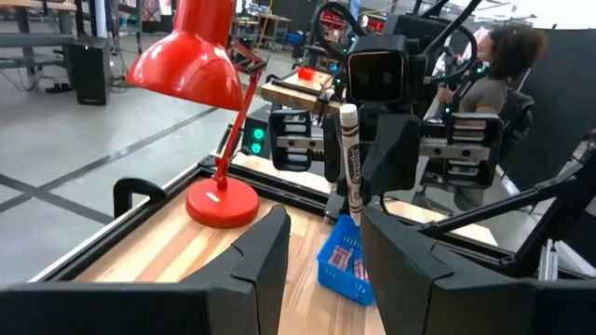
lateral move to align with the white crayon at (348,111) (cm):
right 1.6
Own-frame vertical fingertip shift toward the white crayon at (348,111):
up
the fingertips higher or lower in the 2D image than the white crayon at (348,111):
lower
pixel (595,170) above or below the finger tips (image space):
above
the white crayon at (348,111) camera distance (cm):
16.4
